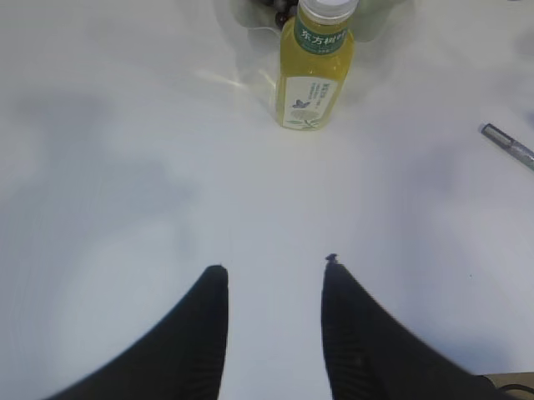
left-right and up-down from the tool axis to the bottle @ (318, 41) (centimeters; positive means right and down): 3.4, -6.4
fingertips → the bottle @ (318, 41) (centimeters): 23.7
